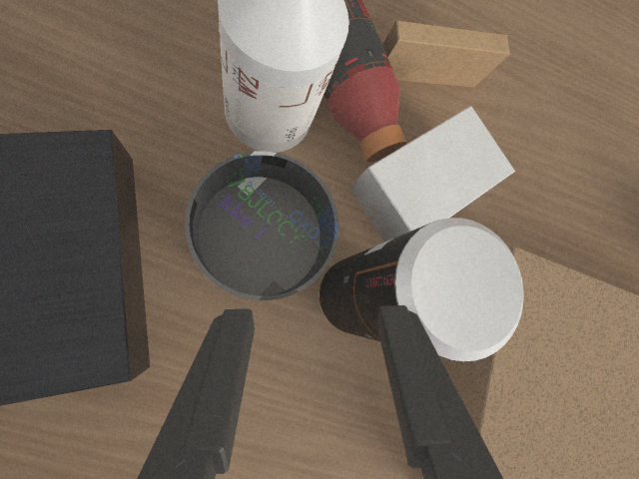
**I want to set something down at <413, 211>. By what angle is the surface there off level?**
around 0°

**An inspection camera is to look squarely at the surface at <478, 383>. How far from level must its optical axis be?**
around 0°

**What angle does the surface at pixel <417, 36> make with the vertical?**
around 89°

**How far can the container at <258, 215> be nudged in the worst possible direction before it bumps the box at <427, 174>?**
around 3.0 centimeters

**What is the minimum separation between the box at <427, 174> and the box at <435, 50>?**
around 4.4 centimeters

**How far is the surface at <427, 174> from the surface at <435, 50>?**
around 9.8 centimeters

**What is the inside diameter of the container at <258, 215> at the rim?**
around 8.4 centimeters

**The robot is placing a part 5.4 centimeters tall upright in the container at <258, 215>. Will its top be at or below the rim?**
no

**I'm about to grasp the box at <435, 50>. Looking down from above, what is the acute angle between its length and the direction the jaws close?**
around 2°

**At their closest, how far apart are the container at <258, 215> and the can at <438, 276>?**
around 0.7 centimeters

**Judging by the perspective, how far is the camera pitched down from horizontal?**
around 74°

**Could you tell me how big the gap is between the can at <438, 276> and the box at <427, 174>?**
around 1.7 centimeters

